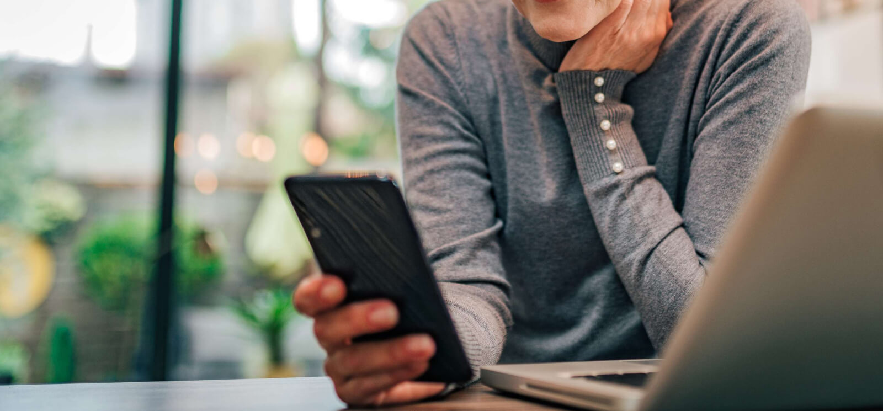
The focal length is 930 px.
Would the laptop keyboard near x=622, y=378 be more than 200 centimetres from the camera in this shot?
no
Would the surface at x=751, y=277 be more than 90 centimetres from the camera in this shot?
no
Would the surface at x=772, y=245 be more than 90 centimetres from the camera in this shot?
no
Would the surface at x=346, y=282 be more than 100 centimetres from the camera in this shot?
no
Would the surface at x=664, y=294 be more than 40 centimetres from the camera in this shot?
yes
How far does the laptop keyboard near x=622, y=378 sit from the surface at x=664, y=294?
Roughly 26 centimetres.
